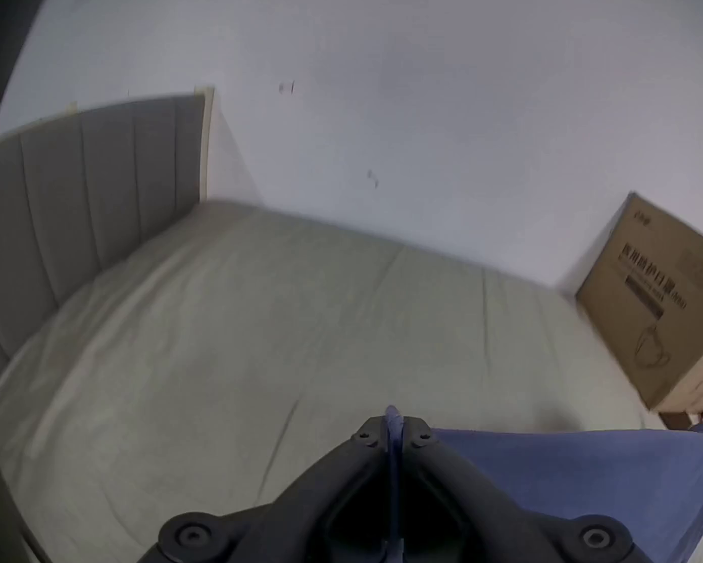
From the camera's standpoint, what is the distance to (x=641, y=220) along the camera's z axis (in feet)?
2.078

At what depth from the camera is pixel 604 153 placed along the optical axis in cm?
63.9

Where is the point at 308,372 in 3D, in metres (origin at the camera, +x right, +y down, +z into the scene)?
(-0.072, 0.144, 0.442)

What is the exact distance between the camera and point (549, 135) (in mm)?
673

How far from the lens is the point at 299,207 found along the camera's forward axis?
3.129ft

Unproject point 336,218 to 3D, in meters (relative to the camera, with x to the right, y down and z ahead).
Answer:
(-0.055, -0.213, 0.953)

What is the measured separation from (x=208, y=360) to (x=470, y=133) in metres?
0.871

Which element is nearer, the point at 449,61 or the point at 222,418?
the point at 222,418

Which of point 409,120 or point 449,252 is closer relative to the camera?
point 409,120

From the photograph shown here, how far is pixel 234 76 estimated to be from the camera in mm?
737

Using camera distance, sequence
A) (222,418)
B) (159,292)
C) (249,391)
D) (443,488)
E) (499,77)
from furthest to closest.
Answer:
(499,77) → (159,292) → (249,391) → (222,418) → (443,488)

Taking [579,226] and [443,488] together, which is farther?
[579,226]

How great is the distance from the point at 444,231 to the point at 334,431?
74.8cm

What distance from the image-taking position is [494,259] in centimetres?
93.3

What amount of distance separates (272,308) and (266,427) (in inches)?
9.83

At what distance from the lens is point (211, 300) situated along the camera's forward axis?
20.94 inches

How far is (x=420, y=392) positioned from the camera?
44.5 centimetres

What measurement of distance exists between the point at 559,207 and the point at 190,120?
122.9 cm

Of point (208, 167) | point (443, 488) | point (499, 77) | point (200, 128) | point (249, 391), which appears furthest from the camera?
point (208, 167)

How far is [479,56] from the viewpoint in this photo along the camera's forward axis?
1.979ft

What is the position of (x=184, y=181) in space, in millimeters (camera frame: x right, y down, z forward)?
(-536, -313, 785)

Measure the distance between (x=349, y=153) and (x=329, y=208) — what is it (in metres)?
0.195

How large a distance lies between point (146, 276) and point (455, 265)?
0.863m
